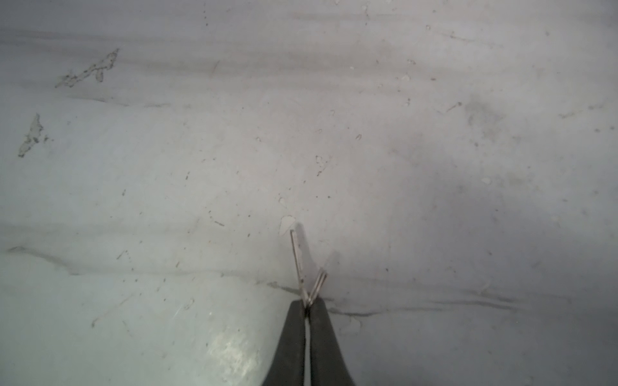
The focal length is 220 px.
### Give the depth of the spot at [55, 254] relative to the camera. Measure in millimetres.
about 122 mm

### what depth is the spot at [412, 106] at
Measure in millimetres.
about 126 mm

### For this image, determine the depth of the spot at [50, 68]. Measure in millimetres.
about 153 mm

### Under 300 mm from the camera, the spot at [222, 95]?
yes

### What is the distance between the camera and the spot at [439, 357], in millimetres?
about 98 mm

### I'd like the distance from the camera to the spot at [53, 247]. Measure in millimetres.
about 124 mm

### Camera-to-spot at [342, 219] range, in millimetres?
about 115 mm

